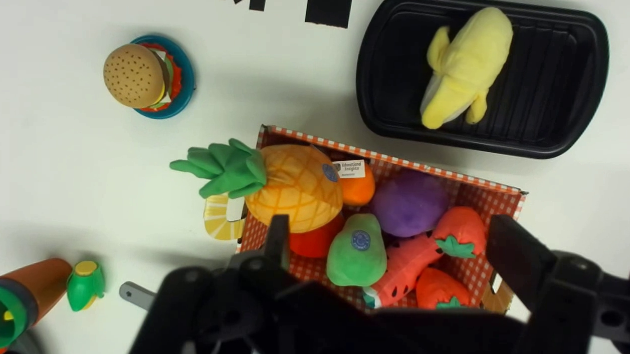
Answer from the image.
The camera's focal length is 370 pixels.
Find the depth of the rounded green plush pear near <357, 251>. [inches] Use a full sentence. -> The rounded green plush pear near <357, 251> lies at roughly 14.5 inches from the camera.
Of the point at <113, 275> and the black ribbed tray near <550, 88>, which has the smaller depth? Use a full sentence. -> Between the point at <113, 275> and the black ribbed tray near <550, 88>, the one closer to the camera is the black ribbed tray near <550, 88>.
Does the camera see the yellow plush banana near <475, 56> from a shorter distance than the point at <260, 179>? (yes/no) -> No
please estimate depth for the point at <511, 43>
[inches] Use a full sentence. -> From the lens, the point at <511, 43> is about 16.0 inches away.
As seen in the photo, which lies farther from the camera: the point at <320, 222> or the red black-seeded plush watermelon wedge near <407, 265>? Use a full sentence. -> Of the point at <320, 222> and the red black-seeded plush watermelon wedge near <407, 265>, the one with the larger depth is the red black-seeded plush watermelon wedge near <407, 265>.
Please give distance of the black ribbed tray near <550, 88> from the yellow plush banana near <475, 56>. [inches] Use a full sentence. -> Between the black ribbed tray near <550, 88> and the yellow plush banana near <475, 56>, the distance is 4.7 inches.
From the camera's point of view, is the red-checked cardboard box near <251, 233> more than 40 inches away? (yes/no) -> No
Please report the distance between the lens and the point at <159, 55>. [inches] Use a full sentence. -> Looking through the camera, the point at <159, 55> is about 16.7 inches away.
